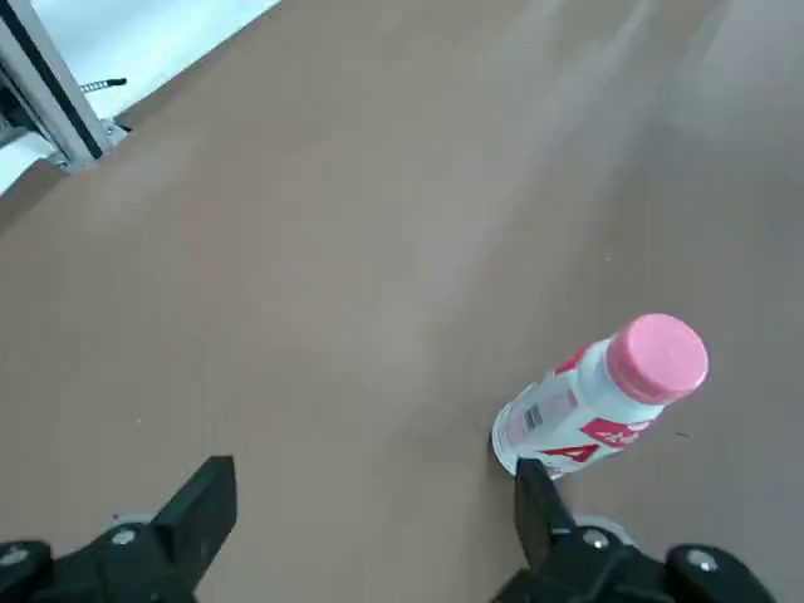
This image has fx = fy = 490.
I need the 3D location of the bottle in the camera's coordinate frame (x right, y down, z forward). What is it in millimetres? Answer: (98, 50, 252)
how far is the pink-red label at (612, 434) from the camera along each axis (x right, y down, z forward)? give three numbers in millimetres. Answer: (111, 67, 259)
